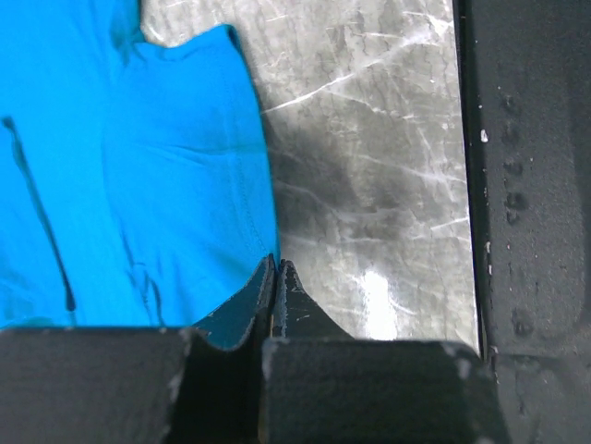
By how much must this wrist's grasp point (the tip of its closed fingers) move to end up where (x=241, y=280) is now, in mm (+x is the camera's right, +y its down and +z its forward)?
(-27, 18, 79)

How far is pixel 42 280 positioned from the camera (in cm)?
30.7

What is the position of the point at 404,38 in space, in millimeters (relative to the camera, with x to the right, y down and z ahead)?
(53, -90, 174)

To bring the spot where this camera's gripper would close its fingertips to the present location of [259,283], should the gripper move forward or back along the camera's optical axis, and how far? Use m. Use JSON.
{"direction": "back", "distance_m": 0.037}

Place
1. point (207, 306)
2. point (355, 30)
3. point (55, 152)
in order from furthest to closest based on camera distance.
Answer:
point (55, 152), point (207, 306), point (355, 30)

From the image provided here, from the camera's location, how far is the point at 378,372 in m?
0.031

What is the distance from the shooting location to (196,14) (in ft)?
0.710

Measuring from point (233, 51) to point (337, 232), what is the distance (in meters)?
0.119

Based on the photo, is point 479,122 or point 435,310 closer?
point 479,122

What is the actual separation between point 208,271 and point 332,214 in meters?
0.093

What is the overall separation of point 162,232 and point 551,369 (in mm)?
235

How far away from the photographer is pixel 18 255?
0.315 meters

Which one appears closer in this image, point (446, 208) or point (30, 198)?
point (446, 208)

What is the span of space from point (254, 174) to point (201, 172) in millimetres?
37

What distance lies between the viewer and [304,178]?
0.676 ft

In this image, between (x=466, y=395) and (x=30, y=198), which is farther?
(x=30, y=198)

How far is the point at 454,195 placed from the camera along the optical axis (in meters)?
0.176

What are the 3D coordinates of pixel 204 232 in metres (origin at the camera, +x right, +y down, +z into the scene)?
(-0.057, 0.005, 0.232)

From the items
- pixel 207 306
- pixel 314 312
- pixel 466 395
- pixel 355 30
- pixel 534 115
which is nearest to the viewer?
pixel 466 395

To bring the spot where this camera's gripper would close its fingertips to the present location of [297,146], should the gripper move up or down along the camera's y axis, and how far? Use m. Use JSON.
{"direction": "up", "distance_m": 0.061}

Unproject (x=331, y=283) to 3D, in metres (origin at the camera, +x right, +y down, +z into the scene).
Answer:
(0.021, 0.034, 0.210)

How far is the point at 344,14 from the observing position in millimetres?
183

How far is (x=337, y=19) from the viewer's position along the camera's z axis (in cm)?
18.5

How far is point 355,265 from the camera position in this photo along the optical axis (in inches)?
7.97

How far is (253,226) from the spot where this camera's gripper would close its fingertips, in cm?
7.2

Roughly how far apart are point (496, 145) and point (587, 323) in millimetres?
91

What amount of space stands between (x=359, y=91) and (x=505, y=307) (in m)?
0.130
